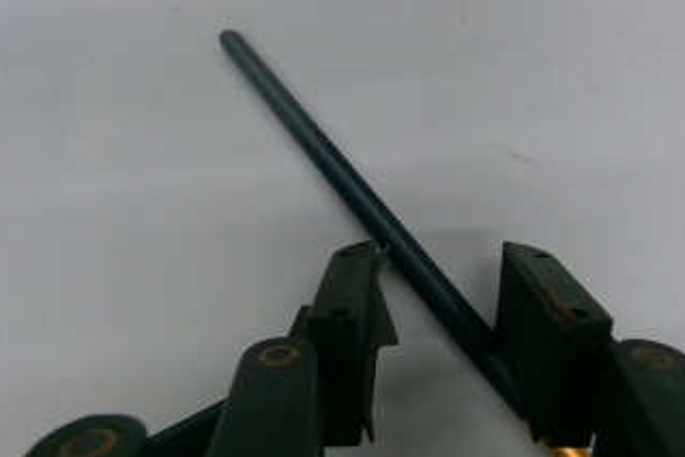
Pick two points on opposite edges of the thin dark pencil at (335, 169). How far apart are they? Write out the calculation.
True span ≈ 10.1 cm
Edges: (223, 31), (521, 395)
Span in pixels = sqrt((521 - 223)^2 + (395 - 31)^2) = 470 px
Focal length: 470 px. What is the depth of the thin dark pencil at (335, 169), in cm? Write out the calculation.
Distance = focal length * true span / span in pixels = 470 * 10.1 / 470 = 10.1 cm
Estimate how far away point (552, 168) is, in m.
0.110
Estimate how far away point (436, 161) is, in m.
0.109
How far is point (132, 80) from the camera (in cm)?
10.7
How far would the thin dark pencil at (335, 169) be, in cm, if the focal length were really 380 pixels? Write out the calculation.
Distance = focal length * true span / span in pixels = 380 * 10.1 / 470 = 8.2 cm
